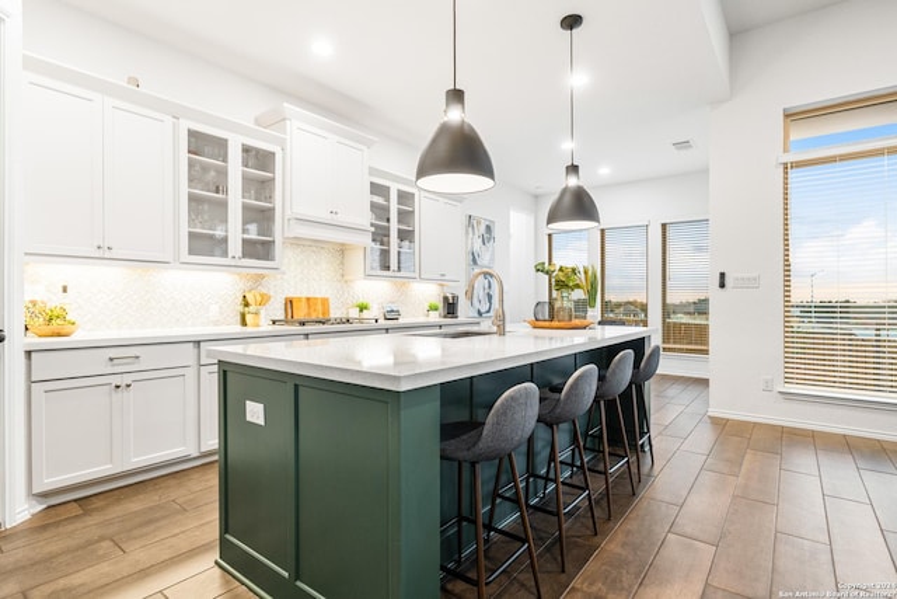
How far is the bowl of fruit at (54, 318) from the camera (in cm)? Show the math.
Edges: (25, 323), (77, 323)
True size ~ 30.0 cm
Apparent size = 77 - 25 = 52 px
Focal length ~ 470 px
Depth = focal length * true size / apparent size = 470 * 30.0 / 52 = 271.2 cm
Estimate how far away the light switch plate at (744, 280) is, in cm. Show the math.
Edges: (729, 281), (759, 281)
True size ~ 28.6 cm
Apparent size = 759 - 729 = 30 px
Depth = focal length * true size / apparent size = 470 * 28.6 / 30 = 448.1 cm
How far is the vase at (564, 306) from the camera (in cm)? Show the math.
Edges: (564, 290), (563, 321)
True size ~ 22.8 cm
Apparent size = sqrt((564 - 563)**2 + (321 - 290)**2) = 31 px
Depth = focal length * true size / apparent size = 470 * 22.8 / 31 = 345.7 cm
